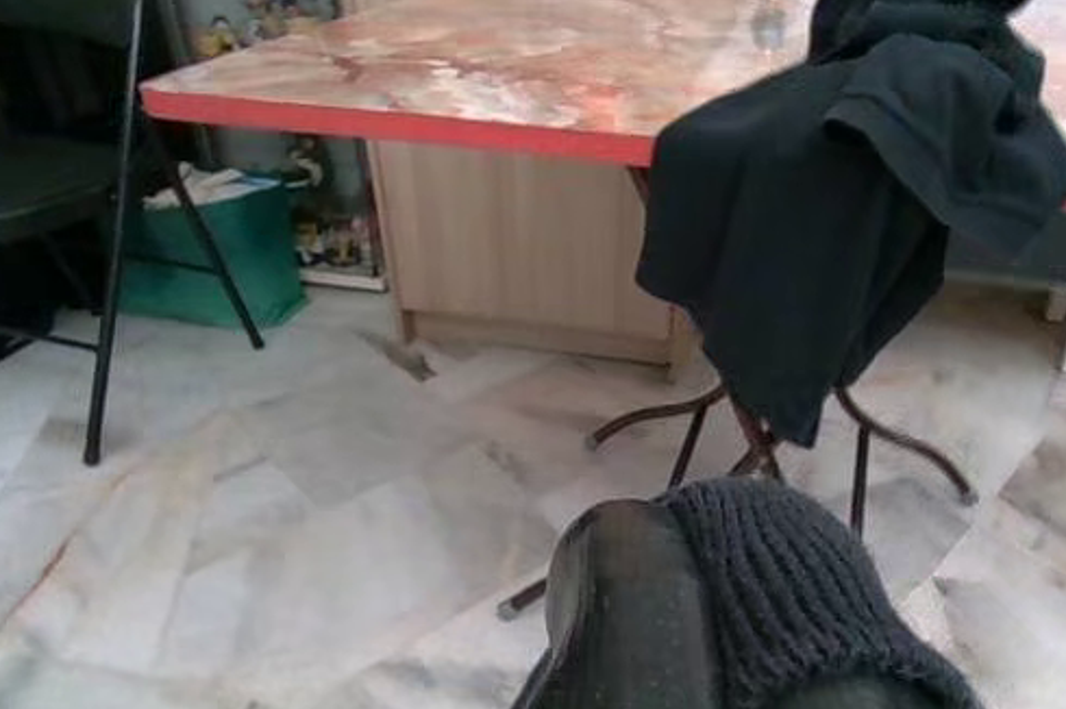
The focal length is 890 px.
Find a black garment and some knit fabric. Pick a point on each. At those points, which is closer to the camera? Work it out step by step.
Black garment: pixel (812, 192), depth ≈ 47.9 cm
Knit fabric: pixel (801, 610), depth ≈ 7.0 cm
Depths: 7.0 < 47.9
Closer to the camera: knit fabric
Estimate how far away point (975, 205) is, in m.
0.467
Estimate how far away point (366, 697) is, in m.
1.043
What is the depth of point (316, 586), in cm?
118.2
